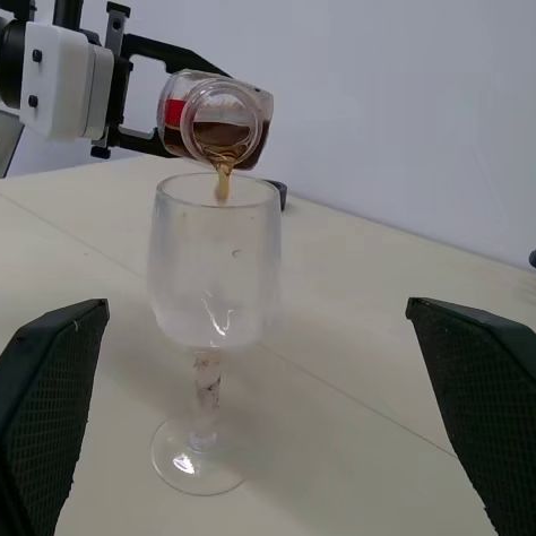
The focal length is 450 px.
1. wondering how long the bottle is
Around 57 mm.
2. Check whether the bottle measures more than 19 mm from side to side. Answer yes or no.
Yes.
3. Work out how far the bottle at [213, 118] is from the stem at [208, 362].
Around 119 mm.
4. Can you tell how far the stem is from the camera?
Around 225 mm.
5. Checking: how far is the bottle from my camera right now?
Around 209 mm.
